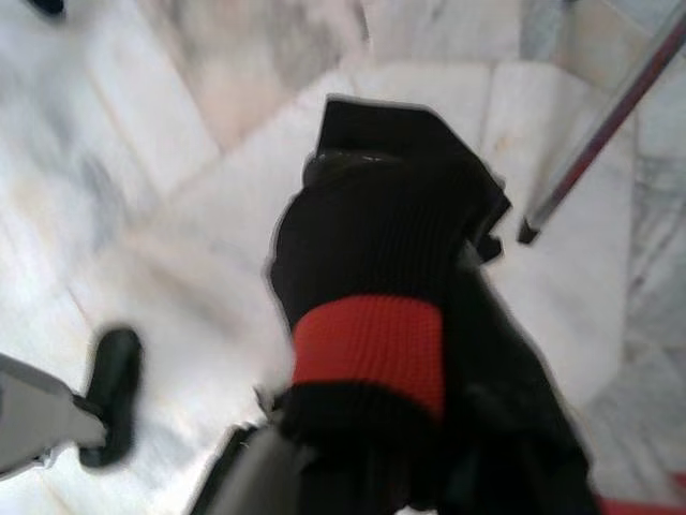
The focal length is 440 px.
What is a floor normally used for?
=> It gives people a surface to walk and stand on.
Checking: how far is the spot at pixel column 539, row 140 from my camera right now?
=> ~679 millimeters
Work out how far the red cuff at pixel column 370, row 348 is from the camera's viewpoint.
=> ~77 millimeters
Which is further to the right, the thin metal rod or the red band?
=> The thin metal rod
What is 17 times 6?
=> 102
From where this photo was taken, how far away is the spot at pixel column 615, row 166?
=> ~681 millimeters
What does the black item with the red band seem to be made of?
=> Ribbed, knitted fabric
